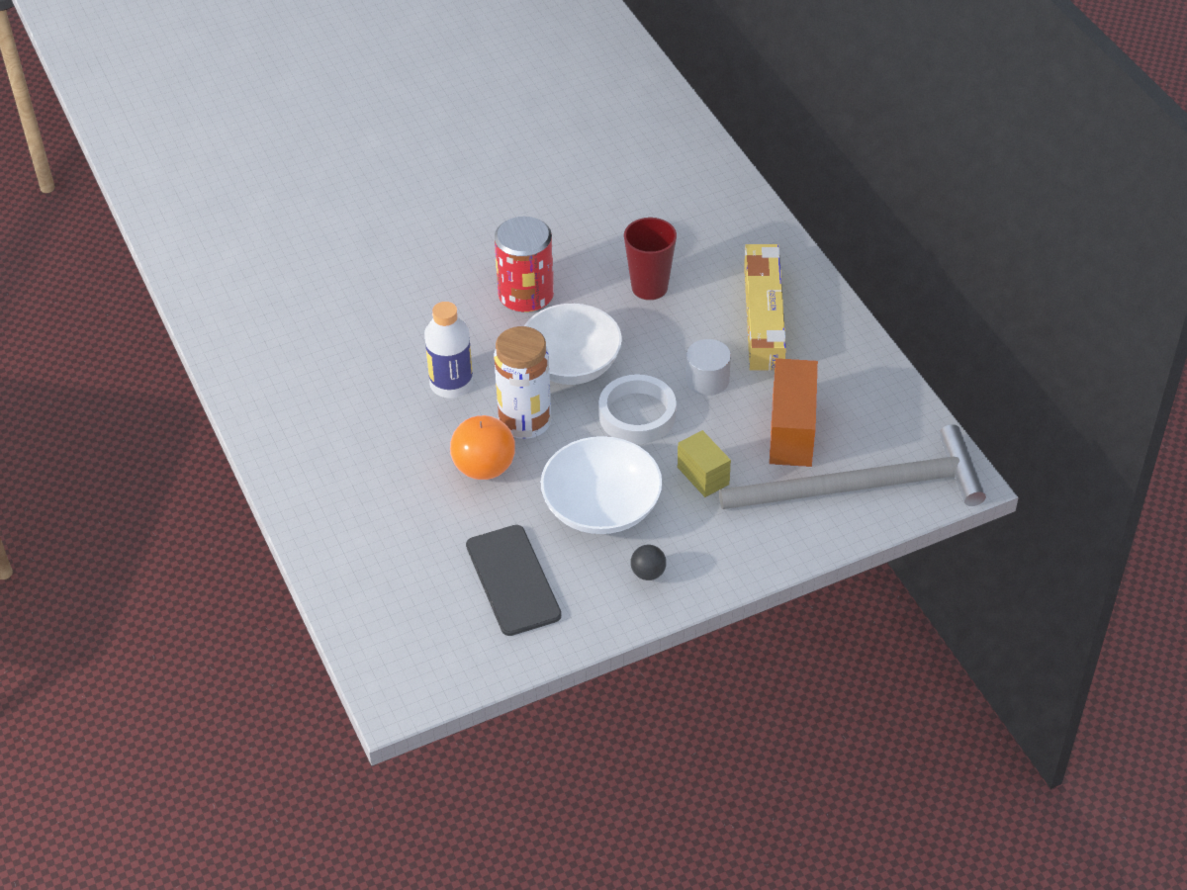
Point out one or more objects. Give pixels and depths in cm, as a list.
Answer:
- can [524,264]: 264.7 cm
- block [703,463]: 248.0 cm

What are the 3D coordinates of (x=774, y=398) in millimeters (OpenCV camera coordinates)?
(220, -57, 2518)

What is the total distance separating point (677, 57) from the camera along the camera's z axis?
11.553ft

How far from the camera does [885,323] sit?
3.108m

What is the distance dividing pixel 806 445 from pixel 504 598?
417 mm

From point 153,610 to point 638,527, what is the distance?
118.8 centimetres

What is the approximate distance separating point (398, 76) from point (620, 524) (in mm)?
945

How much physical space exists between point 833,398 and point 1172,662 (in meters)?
0.987

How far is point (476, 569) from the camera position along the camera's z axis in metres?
2.428

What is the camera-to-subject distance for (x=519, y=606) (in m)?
2.389

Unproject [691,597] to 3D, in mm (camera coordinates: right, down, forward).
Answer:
(114, 178, 2404)

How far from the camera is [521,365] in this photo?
2468 mm

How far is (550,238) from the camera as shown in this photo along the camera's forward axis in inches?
104.49

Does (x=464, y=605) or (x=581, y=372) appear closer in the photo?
(x=464, y=605)

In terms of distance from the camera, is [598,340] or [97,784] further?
[97,784]

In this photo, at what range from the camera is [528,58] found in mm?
3069

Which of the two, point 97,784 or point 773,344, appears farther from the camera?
point 97,784

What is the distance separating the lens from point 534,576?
2418mm
